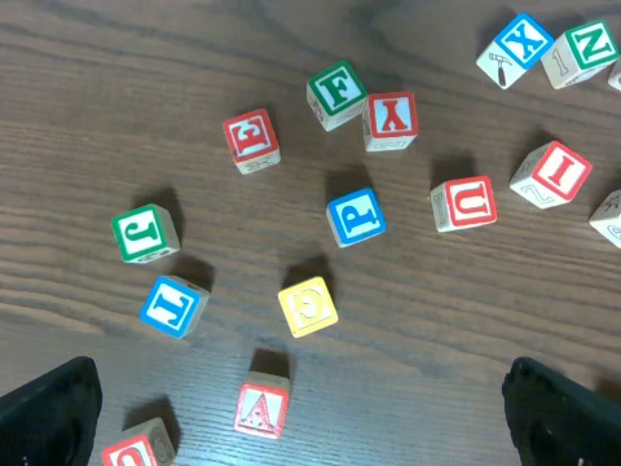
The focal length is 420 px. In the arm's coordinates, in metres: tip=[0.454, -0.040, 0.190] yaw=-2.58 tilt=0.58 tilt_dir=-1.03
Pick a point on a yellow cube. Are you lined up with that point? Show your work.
Yellow cube: at (304, 298)
Spot straight below the gripper: (292, 320)
Gap right in the picture ≈ 0.007 m
Gap up in the picture ≈ 0.013 m
Picture right, in the arm's axes = (cos(yaw), sin(yaw)) = (cos(-2.58), sin(-2.58)) = (-0.846, -0.533)
Picture up, in the arm's axes = (-sin(yaw), cos(yaw)) = (0.533, -0.846)
Move = gap right * picture right + gap up * picture up = 0.007 * (-0.846, -0.533) + 0.013 * (0.533, -0.846) = (0.001, -0.015) m
Target = tip + move = (0.454, -0.040) + (0.001, -0.015) = (0.455, -0.055) m
Distance to move = sqrt(0.001^2 + (-0.015)^2) = 0.015 m
Lined up (within 0.02 m)? 0.015 < 0.02, so yes
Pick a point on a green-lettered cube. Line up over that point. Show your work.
Green-lettered cube: at (144, 225)
Spot straight below the gripper: (292, 320)
Gap right in the picture ≈ -0.095 m
Gap up in the picture ≈ 0.057 m
Picture right, in the arm's axes = (cos(yaw), sin(yaw)) = (cos(-2.58), sin(-2.58)) = (-0.846, -0.533)
Picture up, in the arm's axes = (-sin(yaw), cos(yaw)) = (0.533, -0.846)
Move = gap right * picture right + gap up * picture up = -0.095 * (-0.846, -0.533) + 0.057 * (0.533, -0.846) = (0.111, 0.002) m
Target = tip + move = (0.454, -0.040) + (0.111, 0.002) = (0.565, -0.038) m
Distance to move = sqrt(0.111^2 + 0.002^2) = 0.111 m
Already lined up (within 0.02 m)? 0.111 >= 0.02, so no
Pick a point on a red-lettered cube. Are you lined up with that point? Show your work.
Red-lettered cube: at (247, 128)
Spot straight below the gripper: (292, 320)
Gap right in the picture ≈ -0.030 m
Gap up in the picture ≈ 0.122 m
Picture right, in the arm's axes = (cos(yaw), sin(yaw)) = (cos(-2.58), sin(-2.58)) = (-0.846, -0.533)
Picture up, in the arm's axes = (-sin(yaw), cos(yaw)) = (0.533, -0.846)
Move = gap right * picture right + gap up * picture up = -0.030 * (-0.846, -0.533) + 0.122 * (0.533, -0.846) = (0.090, -0.087) m
Target = tip + move = (0.454, -0.040) + (0.090, -0.087) = (0.544, -0.127) m
Distance to move = sqrt(0.090^2 + (-0.087)^2) = 0.125 m
Lined up (within 0.02 m)? 0.125 >= 0.02, so no
